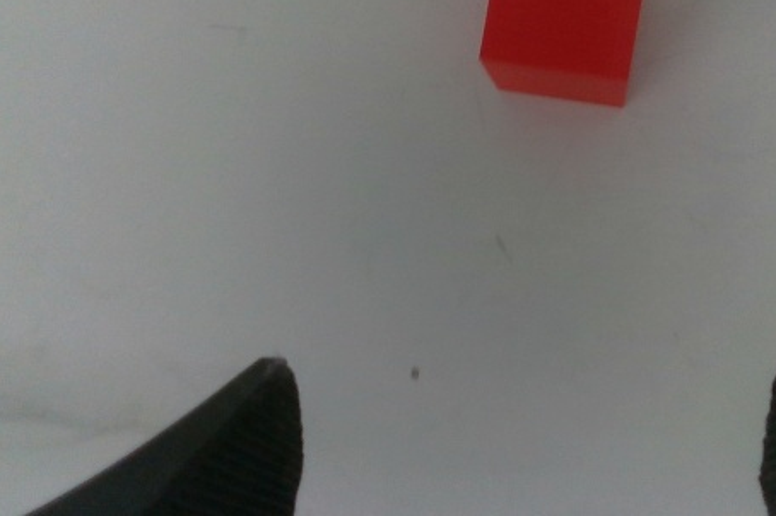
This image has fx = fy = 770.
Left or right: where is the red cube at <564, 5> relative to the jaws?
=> Right
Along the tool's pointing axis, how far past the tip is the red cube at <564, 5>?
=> Roughly 0.152 metres
